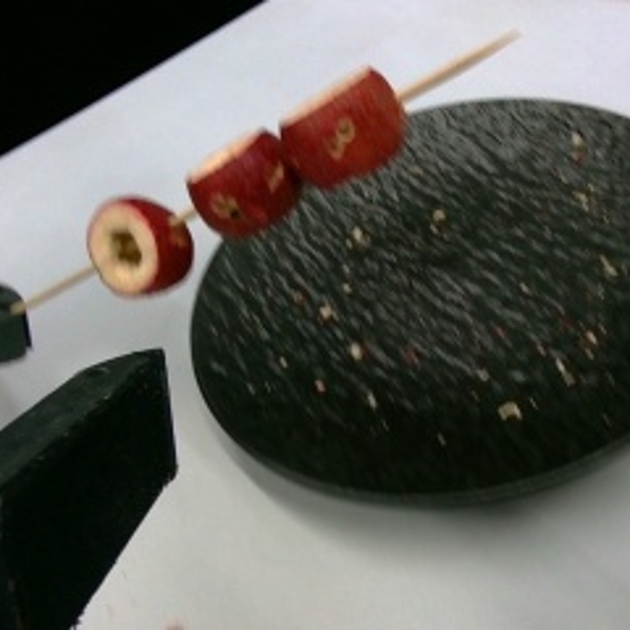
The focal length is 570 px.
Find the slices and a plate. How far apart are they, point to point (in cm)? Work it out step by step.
Slices: at (245, 177), depth ≈ 14.7 cm
Plate: at (573, 263), depth ≈ 21.5 cm
Difference in the image plane ≈ 10.7 cm
Depth difference = 21.5 − 14.7 = 6.8 cm
Total distance = √(difference in the image plane² + depth difference²) = √(10.7² + 6.8²) = 12.7 cm
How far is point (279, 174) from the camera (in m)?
0.150
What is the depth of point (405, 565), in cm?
17.0
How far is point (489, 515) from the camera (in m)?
0.174
